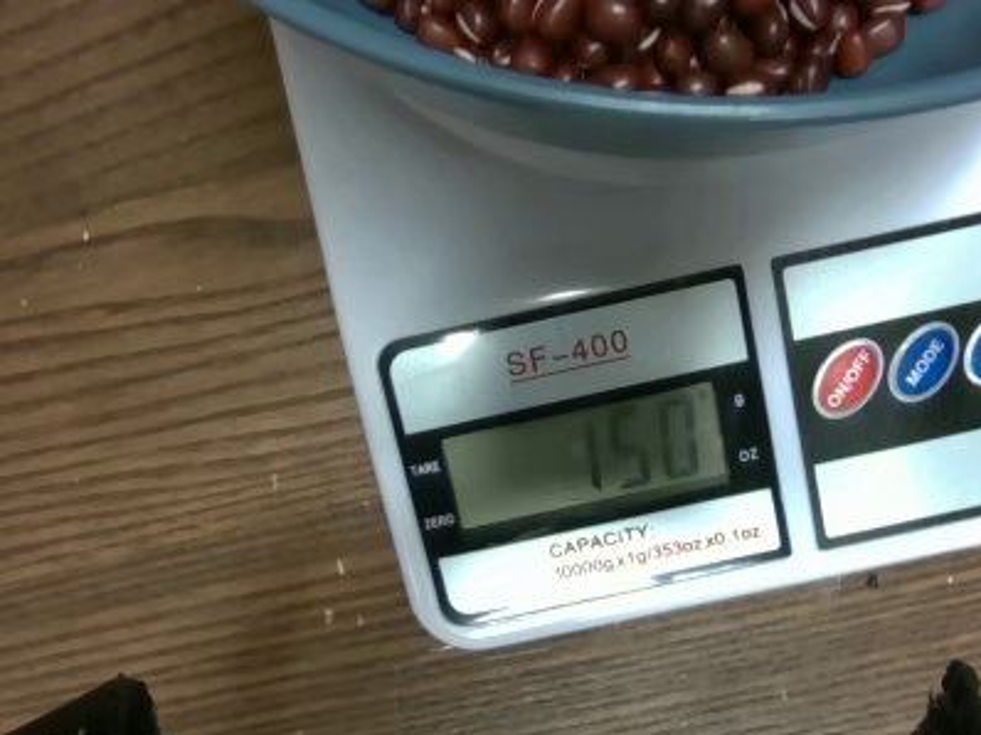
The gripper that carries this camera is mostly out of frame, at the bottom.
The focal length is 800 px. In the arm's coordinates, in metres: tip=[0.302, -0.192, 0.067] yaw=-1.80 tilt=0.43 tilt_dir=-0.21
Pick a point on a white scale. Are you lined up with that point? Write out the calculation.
White scale: pixel (775, 368)
Spot straight below the gripper: (553, 611)
Gap right in the image ≈ 0.041 m
Gap up in the image ≈ 0.046 m
Image right, in the arm's axes = (cos(yaw), sin(yaw)) = (cos(-1.80), sin(-1.80)) = (-0.227, -0.974)
Image up, in the arm's axes = (-sin(yaw), cos(yaw)) = (0.974, -0.227)
Move = gap right · image right + gap up · image up = 0.041 · (-0.227, -0.974) + 0.046 · (0.974, -0.227) = (0.035, -0.050) m
Target = tip + move = (0.302, -0.192) + (0.035, -0.050) = (0.337, -0.242) m
Distance to move = √(0.035² + (-0.050)²) = 0.061 m
Lined up (within 0.02 m)? 0.061 ≥ 0.02, so no
